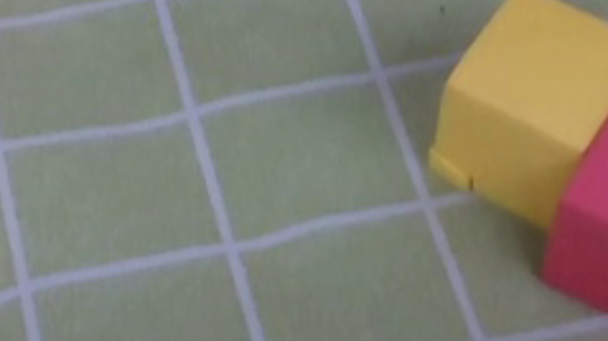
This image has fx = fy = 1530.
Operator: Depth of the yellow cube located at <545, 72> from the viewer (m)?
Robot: 0.346 metres
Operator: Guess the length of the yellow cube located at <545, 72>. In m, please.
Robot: 0.049 metres
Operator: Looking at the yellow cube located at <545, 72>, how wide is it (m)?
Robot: 0.034 metres
